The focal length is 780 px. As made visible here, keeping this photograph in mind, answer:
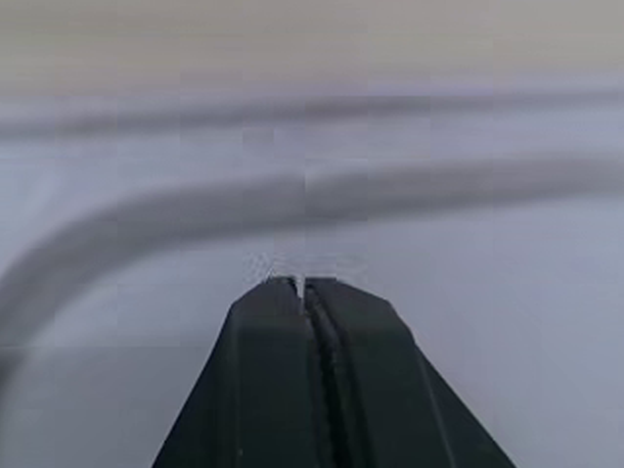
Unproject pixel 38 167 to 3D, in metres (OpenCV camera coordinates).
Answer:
(-0.039, -0.009, 0.106)

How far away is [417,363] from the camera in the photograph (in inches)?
2.94

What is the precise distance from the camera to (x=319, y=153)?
12.1 centimetres

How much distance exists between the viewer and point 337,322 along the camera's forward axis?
79 mm

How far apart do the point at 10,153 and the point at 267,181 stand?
37mm

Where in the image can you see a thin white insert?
[441, 351]

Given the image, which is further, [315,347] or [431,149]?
[431,149]

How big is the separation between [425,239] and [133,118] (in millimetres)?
48

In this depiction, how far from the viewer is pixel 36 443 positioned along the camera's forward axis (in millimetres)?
90

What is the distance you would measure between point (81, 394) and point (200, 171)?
0.122ft

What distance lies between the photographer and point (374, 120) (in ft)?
0.418

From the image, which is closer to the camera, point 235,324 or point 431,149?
point 235,324

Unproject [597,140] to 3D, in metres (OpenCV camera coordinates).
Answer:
(0.050, -0.016, 0.141)

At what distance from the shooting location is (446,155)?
0.424 feet

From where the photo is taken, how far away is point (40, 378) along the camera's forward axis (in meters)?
0.094

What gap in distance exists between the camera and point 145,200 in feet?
0.359
